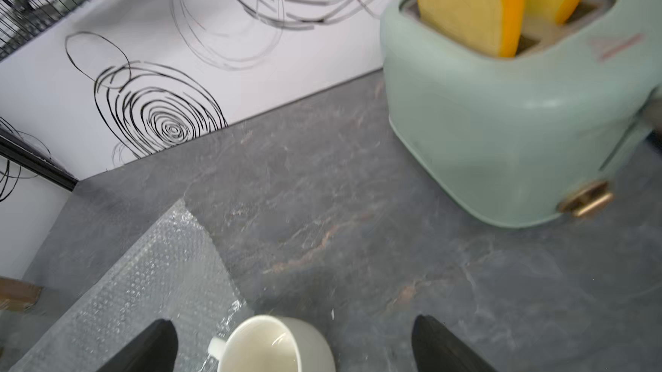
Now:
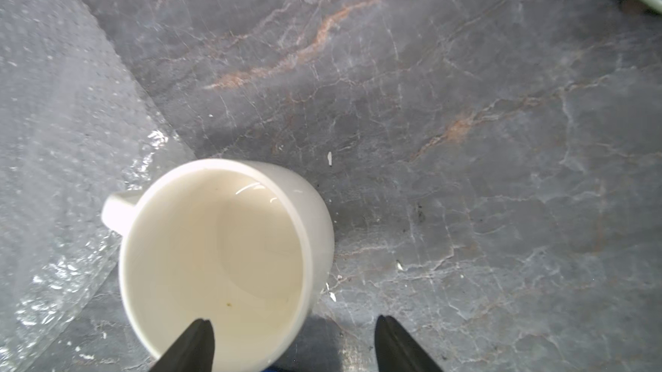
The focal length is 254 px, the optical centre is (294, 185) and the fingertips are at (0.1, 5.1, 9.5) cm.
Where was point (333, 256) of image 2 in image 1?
out of view
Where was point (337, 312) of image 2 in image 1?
out of view
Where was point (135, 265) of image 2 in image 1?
out of view
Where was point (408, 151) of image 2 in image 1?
[379, 308]
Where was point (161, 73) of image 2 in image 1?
[240, 265]
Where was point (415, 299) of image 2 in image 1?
out of view
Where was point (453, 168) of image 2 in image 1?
[408, 319]
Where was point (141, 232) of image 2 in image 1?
[226, 360]
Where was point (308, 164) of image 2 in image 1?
[320, 318]
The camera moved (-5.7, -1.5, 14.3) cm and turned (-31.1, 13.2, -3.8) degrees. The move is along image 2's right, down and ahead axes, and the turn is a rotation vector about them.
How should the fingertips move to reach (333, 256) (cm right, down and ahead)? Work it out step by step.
In image 1: out of view, so can't triangulate
Estimated depth ≈ 17.3 cm
Right of the camera ≈ 2.7 cm
Down from the camera ≈ 4.5 cm
From the fingertips = (right, down, depth) − fingertips = (2.7, 4.5, 17.3) − (0.1, 5.1, 9.5) = (2.6, -0.6, 7.8) cm
Would the fingertips close on that exact spot? no
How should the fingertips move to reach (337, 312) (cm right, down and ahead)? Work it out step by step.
In image 1: out of view, so can't triangulate
Estimated depth ≈ 17.3 cm
Right of the camera ≈ 3.0 cm
Down from the camera ≈ 8.1 cm
From the fingertips = (right, down, depth) − fingertips = (3.0, 8.1, 17.3) − (0.1, 5.1, 9.5) = (2.9, 3.0, 7.8) cm
Would the fingertips close on that exact spot? no
